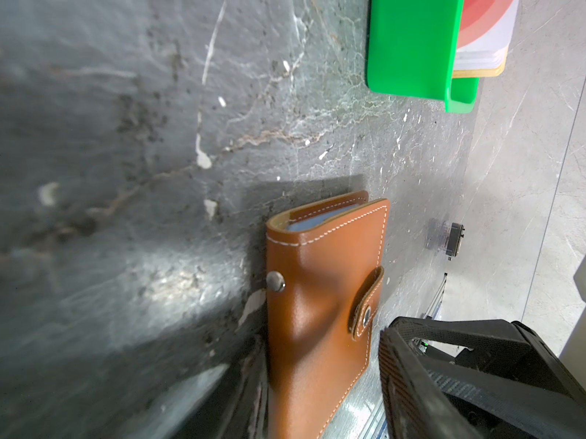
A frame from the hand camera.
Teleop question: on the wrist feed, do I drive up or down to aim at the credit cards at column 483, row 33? up
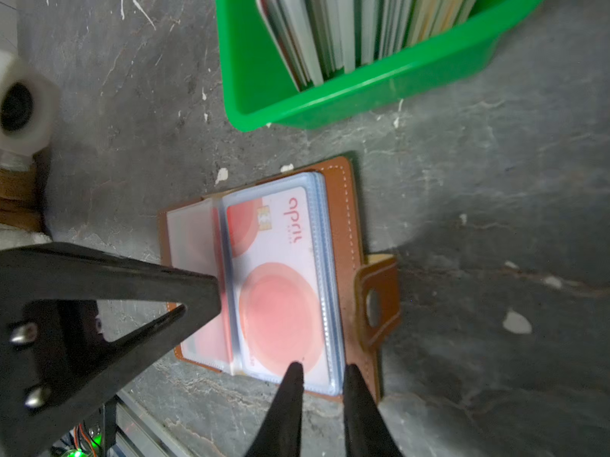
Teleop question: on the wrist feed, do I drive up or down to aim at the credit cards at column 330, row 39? up
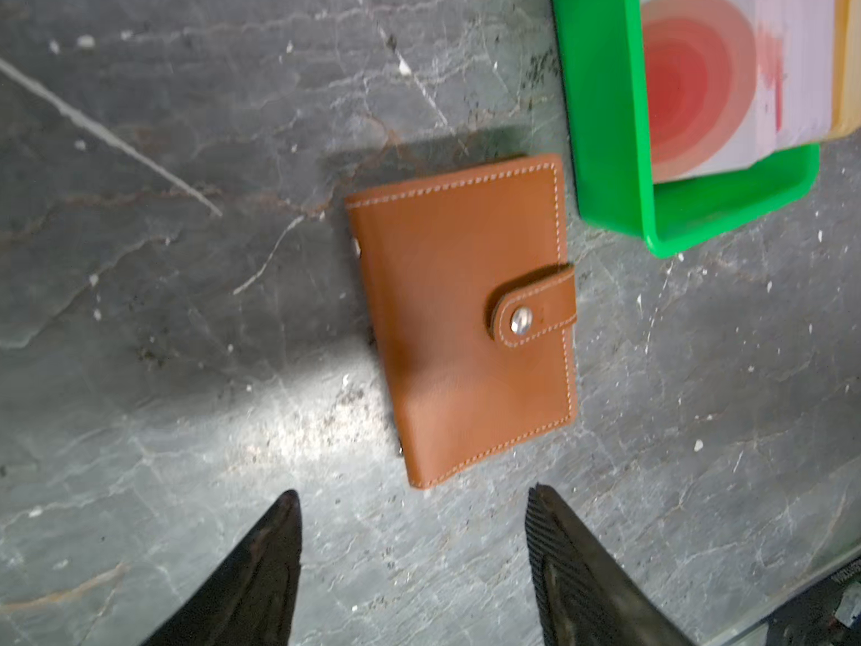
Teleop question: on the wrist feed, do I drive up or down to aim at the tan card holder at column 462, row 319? up
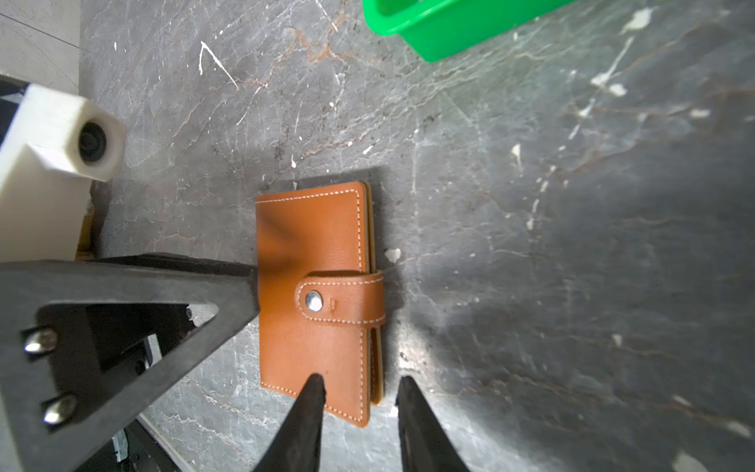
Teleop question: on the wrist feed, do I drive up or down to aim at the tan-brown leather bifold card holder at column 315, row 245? up
